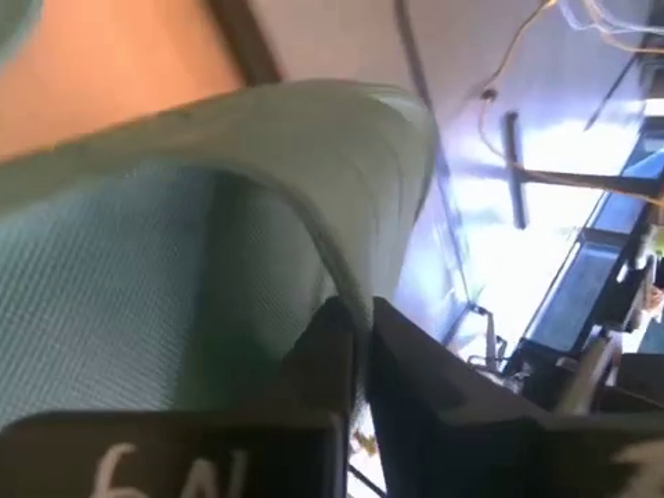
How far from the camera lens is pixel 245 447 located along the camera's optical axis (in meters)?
0.035

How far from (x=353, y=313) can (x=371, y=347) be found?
1.0 centimetres

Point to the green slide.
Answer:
(342, 282)

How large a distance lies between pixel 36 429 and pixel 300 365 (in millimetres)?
42

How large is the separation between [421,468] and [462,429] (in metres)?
0.017

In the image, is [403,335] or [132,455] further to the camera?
[403,335]

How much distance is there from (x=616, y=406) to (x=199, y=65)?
589 mm

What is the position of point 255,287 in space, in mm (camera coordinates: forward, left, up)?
(137, 24, -12)

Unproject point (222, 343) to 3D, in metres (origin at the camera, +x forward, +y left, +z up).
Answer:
(0.136, 0.034, -0.029)

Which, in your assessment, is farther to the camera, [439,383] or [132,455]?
[439,383]

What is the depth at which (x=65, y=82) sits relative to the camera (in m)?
0.222

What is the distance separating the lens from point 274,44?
0.302m

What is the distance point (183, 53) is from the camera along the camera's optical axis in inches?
10.39

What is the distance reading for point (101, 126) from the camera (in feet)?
0.786

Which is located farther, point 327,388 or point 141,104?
point 141,104

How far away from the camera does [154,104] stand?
25.8 cm

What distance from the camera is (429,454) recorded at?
0.195ft

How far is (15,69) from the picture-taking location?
0.676 feet
